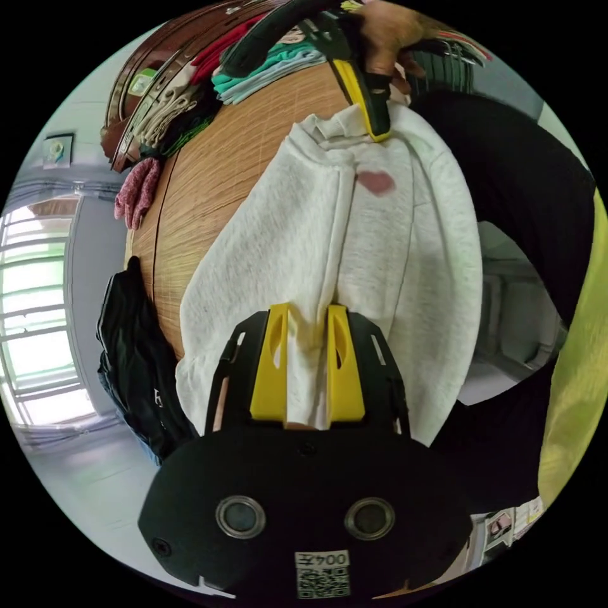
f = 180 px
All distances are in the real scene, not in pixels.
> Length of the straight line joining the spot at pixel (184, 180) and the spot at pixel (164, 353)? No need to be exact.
71 centimeters
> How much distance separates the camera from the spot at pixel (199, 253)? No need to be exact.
44 centimeters
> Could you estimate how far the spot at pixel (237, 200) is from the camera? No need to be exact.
36 centimeters
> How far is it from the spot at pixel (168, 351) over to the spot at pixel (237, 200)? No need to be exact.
64 centimeters
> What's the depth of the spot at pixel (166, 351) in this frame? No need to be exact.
59 centimeters
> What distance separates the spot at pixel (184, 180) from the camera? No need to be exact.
50 centimeters
